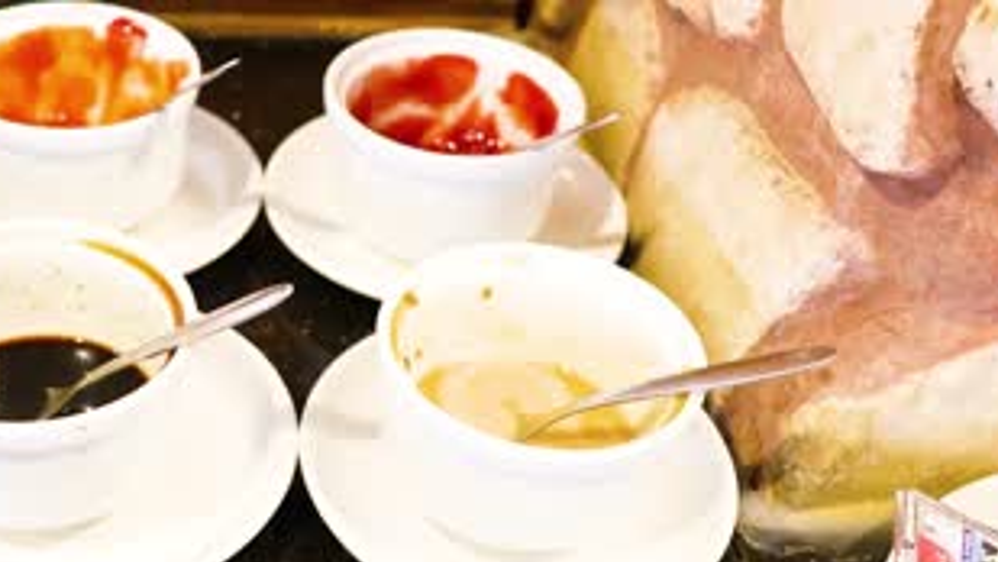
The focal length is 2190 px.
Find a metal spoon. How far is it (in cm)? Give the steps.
Pixel: (696, 382)
Opposite edges: (521, 431), (834, 350)
Apparent size = sqrt((834 - 521)**2 + (431 - 350)**2) = 323 px
Real size ~ 10.2 cm
Distance from the camera = focal length * real size / apparent size = 2190 * 10.2 / 323 = 69.2 cm
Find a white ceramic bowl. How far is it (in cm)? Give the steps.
Pixel: (14, 308)
Opposite edges: (1, 224), (46, 528)
Apparent size = sqrt((46 - 1)**2 + (528 - 224)**2) = 307 px
Real size ~ 10.1 cm
Distance from the camera = focal length * real size / apparent size = 2190 * 10.1 / 307 = 72.0 cm
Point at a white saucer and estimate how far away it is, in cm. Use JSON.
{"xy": [153, 518], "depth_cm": 71.3}
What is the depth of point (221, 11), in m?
0.92
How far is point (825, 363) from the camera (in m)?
0.70
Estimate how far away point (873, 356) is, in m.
0.70
